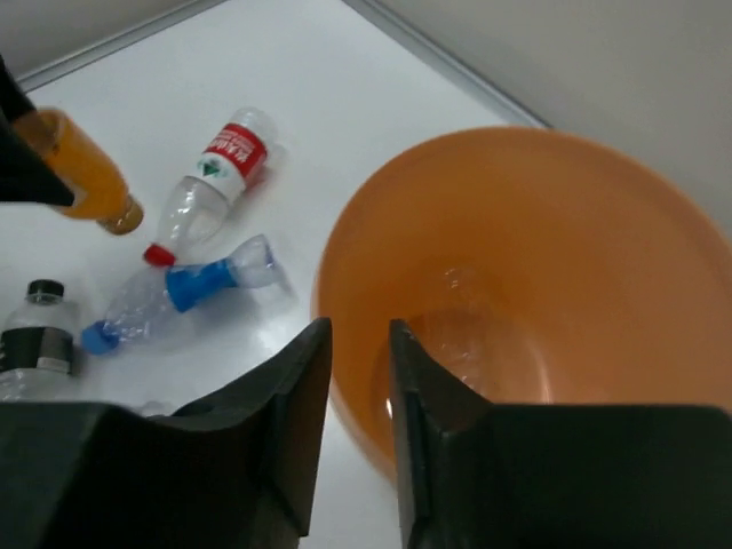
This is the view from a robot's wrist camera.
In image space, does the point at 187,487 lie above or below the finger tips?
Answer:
below
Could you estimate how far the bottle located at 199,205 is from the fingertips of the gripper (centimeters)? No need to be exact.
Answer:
41 cm
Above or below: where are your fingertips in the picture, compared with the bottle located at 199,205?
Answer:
below
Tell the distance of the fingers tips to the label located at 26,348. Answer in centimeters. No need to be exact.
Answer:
42 cm
